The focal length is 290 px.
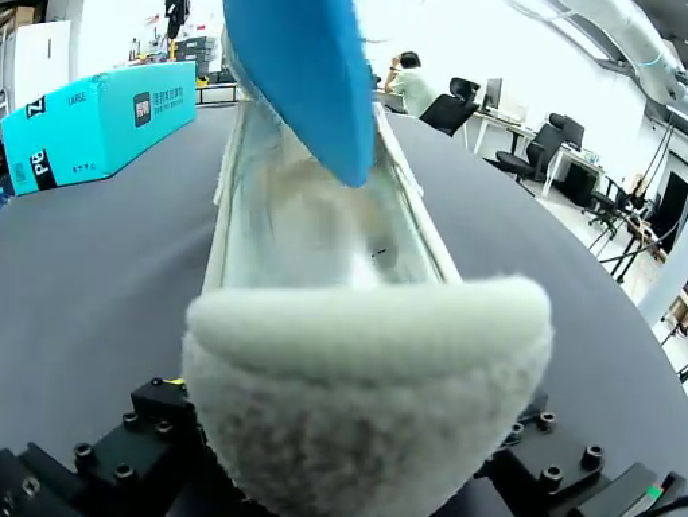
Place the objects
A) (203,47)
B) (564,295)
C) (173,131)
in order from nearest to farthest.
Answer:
(564,295)
(173,131)
(203,47)

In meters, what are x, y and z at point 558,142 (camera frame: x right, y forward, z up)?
(2.227, 2.150, 1.214)

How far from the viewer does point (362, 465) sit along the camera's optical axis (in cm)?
4.4

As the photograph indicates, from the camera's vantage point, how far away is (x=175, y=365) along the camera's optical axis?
0.404 ft

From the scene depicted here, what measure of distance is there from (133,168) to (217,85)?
7.921 feet

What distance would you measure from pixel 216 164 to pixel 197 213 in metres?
0.13

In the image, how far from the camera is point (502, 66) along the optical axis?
99.03 inches

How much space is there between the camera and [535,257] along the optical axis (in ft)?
0.84

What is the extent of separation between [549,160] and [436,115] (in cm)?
149.8

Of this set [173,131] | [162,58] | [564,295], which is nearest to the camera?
[564,295]

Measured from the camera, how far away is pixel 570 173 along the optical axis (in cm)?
326.8

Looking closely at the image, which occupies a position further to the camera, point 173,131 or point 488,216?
point 173,131

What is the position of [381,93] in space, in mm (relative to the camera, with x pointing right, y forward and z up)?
(344, 2257, 1497)

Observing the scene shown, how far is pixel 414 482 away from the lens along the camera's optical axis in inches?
1.75

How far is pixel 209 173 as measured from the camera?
31.7 centimetres

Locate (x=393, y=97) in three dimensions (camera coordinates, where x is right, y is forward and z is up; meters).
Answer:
(0.446, 2.221, 1.435)

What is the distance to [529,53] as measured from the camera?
2.35 metres

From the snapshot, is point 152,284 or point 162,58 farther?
point 162,58

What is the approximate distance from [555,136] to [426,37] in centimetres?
174.8

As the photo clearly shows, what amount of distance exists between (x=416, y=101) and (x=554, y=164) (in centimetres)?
246.2

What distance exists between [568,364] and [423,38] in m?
3.38

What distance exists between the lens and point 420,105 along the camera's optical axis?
2041 millimetres
